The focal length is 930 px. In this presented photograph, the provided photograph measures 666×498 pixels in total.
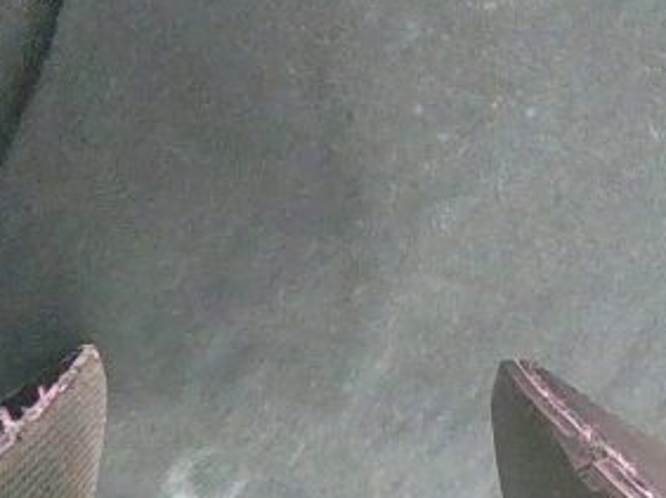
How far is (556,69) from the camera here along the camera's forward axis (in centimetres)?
18.8

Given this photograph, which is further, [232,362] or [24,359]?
[232,362]

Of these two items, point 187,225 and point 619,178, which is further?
point 619,178

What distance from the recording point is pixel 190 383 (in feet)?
0.579

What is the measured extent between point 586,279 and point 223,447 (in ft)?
0.303

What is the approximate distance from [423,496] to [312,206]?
0.276 ft

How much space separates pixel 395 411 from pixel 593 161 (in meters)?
0.070

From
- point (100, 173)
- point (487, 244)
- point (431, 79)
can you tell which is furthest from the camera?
point (487, 244)

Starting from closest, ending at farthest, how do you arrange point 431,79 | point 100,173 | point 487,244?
point 100,173 → point 431,79 → point 487,244

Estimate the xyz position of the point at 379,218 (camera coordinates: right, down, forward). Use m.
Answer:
(0.009, -0.006, 0.182)

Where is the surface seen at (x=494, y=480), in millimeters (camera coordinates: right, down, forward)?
(40, 57, 228)

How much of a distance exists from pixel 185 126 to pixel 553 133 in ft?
0.264

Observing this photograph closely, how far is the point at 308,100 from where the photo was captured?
0.542ft

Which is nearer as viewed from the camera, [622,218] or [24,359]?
[24,359]

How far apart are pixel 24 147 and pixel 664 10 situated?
13.3 cm

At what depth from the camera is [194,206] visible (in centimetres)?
16.3

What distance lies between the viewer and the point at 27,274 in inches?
6.03

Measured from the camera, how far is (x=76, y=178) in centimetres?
15.1

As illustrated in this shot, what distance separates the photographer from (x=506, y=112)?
0.612ft

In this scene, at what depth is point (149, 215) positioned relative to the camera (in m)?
0.159

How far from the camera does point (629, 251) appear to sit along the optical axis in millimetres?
218

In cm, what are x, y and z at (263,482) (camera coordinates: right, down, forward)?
(-1.5, 4.9, 19.4)
